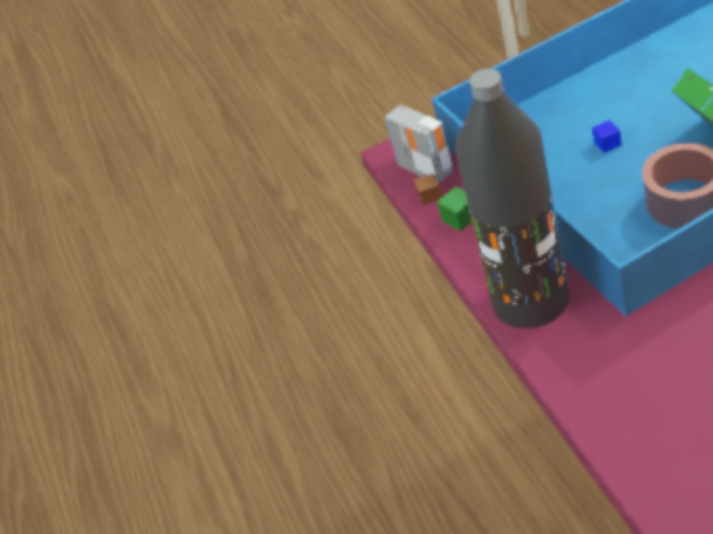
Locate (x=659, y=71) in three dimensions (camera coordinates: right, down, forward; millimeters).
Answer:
(403, -259, 1622)

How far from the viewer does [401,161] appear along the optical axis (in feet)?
5.26

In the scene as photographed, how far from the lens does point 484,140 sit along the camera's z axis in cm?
120.0

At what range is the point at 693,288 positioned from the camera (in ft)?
4.41

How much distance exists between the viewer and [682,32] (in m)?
1.67

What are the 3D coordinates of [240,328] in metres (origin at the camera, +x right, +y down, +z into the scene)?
(-0.238, 0.126, 2.690)

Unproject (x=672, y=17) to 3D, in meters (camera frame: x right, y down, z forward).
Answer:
(0.438, -0.347, 1.686)

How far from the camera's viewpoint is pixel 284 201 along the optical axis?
2.95 m

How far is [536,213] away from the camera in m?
1.26

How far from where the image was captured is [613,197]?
147.3 centimetres

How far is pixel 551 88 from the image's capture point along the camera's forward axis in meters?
1.65

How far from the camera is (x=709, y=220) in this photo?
131.9 cm
